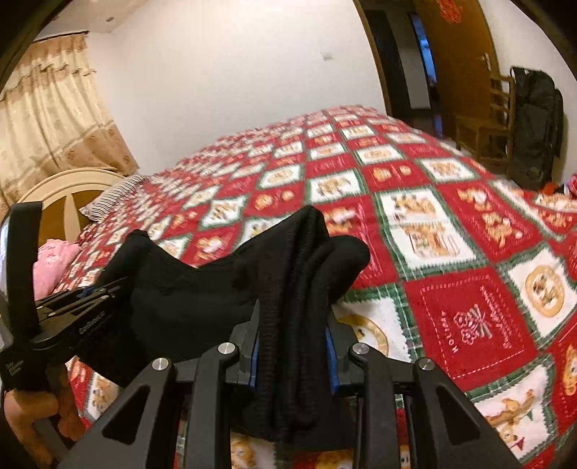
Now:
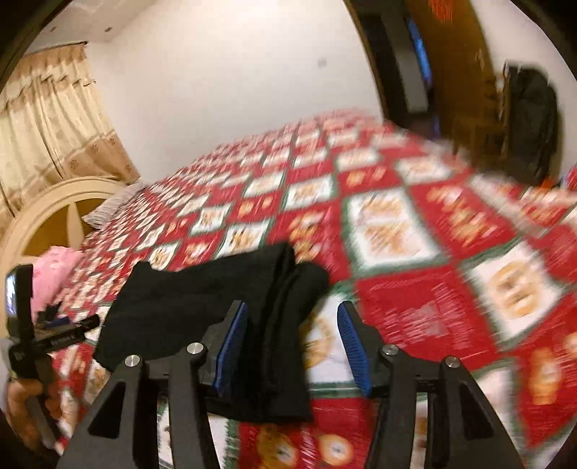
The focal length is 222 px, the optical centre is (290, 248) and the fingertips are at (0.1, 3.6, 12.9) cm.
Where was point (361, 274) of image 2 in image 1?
[408, 275]
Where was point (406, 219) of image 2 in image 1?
[441, 219]
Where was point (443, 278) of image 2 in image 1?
[484, 281]
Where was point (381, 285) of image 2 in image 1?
[429, 287]
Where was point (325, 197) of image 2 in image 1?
[353, 192]
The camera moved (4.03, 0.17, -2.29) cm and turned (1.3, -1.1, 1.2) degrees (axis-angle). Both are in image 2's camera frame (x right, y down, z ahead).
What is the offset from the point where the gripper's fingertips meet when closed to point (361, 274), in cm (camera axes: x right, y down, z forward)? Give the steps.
Same point in image 1: (408, 275)
Lens distortion: too large to triangulate
Depth: about 18.8 cm
Right of the camera: about 6.3 cm
Down from the camera: about 2.4 cm
Offset = (right, down, depth) - fingertips = (6.3, 2.4, 18.8) - (0.1, 3.6, 12.9) = (6.2, -1.2, 5.9) cm
Between the fingers? no
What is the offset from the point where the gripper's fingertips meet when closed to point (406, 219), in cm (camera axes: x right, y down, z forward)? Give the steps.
Same point in image 1: (441, 219)
Lens distortion: too large to triangulate
Depth: about 22.1 cm
Right of the camera: about 12.8 cm
Down from the camera: about -3.2 cm
Offset = (right, down, depth) - fingertips = (12.8, -3.2, 22.1) - (0.1, 3.6, 12.9) = (12.7, -6.8, 9.2) cm
Between the fingers? no
